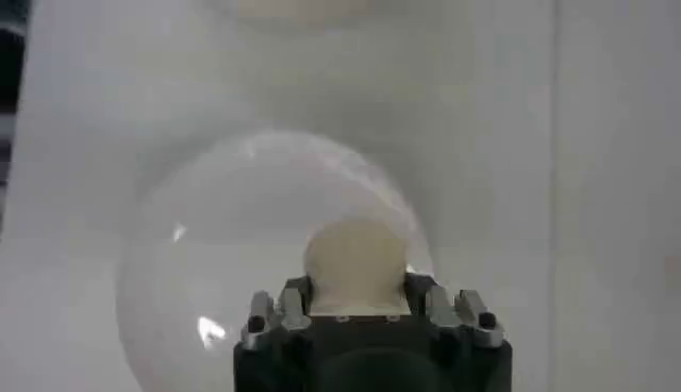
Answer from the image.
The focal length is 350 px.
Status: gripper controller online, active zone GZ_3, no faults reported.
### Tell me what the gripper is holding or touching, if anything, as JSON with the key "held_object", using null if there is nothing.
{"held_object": "pale cream rounded object"}

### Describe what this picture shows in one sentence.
A blurry view from above shows a black gripper with a pale, rounded object between its fingers, over a shiny white plate on a whitish surface.

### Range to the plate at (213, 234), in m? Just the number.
0.343

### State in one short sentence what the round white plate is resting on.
The plate is on a whitish, flat surface.

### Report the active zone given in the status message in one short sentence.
The active zone is GZ_3.

